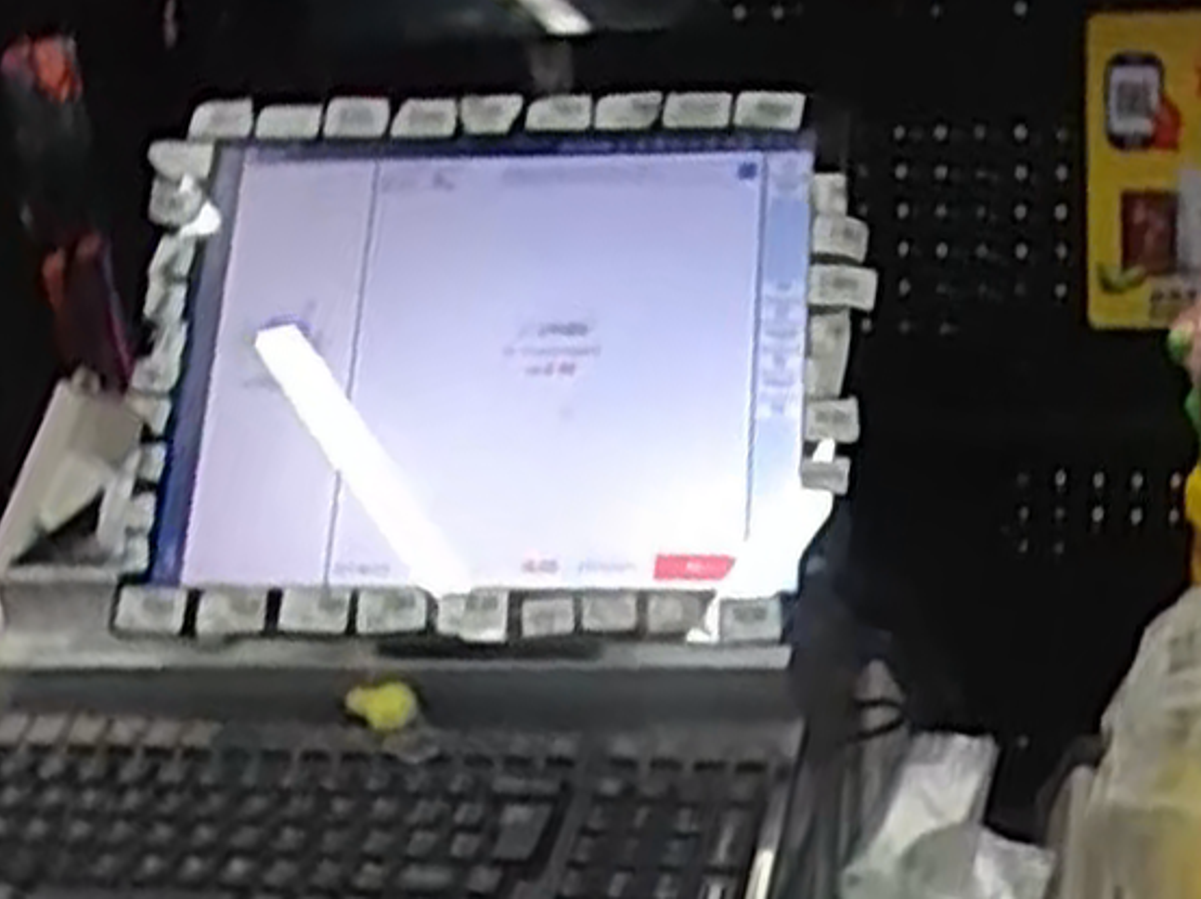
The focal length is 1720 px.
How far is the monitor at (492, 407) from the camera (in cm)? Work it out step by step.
Opposite edges: (130, 397), (859, 402)
Actual size ≈ 36.6 cm
Size in the image = √((859 − 130)² + (402 − 397)²) = 729 px
Distance from the camera = focal length × actual size / size in the image = 1720 × 36.6 / 729 = 86.4 cm
